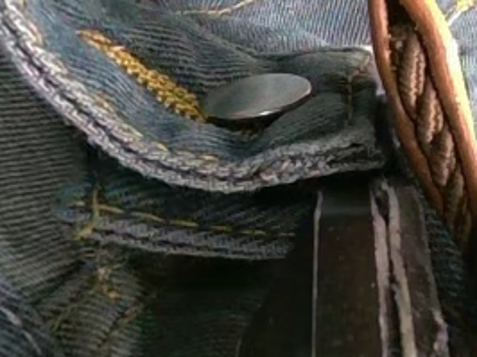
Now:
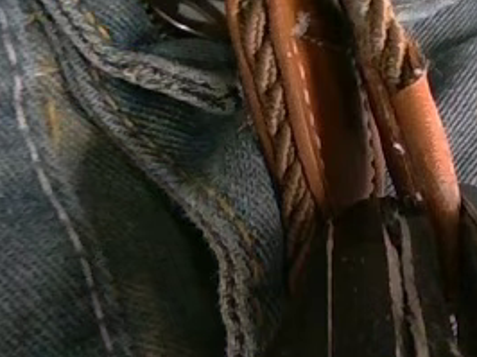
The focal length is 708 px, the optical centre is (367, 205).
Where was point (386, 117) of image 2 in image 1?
moved
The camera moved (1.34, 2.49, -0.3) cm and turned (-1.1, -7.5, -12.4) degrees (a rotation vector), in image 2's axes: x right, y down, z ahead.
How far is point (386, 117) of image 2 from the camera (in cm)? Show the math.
In image 1: it moved, so can't triangulate
Estimated depth ≈ 9.2 cm
